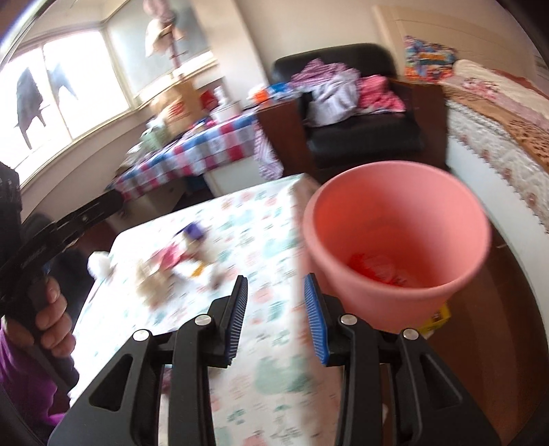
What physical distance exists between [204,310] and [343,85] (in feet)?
3.57

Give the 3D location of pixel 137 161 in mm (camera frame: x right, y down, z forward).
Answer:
(-994, -467, 1236)

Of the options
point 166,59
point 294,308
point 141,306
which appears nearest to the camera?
point 294,308

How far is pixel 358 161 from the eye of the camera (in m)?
0.89

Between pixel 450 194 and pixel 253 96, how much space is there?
4.205ft

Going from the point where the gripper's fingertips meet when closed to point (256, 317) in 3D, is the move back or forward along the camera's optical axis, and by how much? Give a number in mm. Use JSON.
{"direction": "forward", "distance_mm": 84}

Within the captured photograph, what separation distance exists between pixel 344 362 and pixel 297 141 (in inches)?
36.51

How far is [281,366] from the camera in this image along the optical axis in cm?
15.9

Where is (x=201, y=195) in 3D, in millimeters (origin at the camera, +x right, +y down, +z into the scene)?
(-621, -258, 1678)

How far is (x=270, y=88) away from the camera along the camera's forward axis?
1062 mm

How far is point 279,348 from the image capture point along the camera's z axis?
0.571ft

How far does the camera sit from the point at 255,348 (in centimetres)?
18.5

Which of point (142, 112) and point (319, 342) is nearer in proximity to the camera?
point (319, 342)

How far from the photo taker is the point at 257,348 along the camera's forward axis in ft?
0.60

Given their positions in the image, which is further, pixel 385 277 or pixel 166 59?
pixel 166 59

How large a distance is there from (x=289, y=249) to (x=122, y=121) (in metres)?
1.99

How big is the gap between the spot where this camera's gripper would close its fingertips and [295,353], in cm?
8.5

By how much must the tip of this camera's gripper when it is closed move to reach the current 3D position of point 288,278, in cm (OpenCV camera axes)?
(1.3, 2.1, 10.1)

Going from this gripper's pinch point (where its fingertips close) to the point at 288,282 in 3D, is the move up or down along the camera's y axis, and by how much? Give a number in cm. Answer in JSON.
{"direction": "down", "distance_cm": 2.5}

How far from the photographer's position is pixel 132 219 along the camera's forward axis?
1404 millimetres

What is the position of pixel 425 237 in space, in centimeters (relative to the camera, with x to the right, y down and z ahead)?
(25.1, 2.0, 28.9)

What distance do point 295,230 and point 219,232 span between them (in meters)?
0.14

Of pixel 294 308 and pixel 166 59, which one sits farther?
pixel 166 59

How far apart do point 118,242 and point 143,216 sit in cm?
106.7

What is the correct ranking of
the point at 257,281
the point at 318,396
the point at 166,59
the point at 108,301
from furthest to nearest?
the point at 166,59, the point at 108,301, the point at 257,281, the point at 318,396

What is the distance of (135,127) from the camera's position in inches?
59.21

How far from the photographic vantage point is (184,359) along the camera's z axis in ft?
0.18
